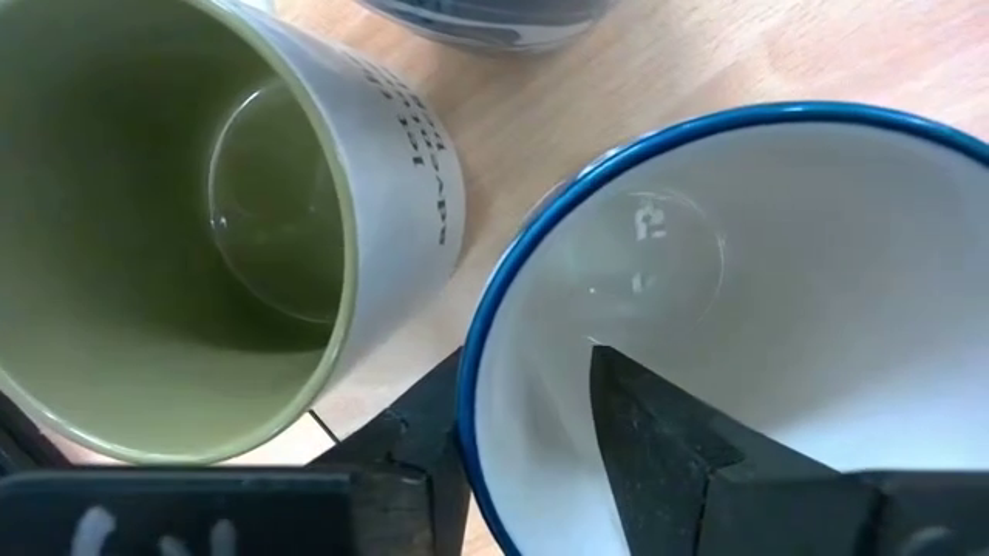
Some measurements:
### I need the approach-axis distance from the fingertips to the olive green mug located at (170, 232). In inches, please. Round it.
2 inches in the pointing direction.

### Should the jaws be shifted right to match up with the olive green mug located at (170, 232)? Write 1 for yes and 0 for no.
0

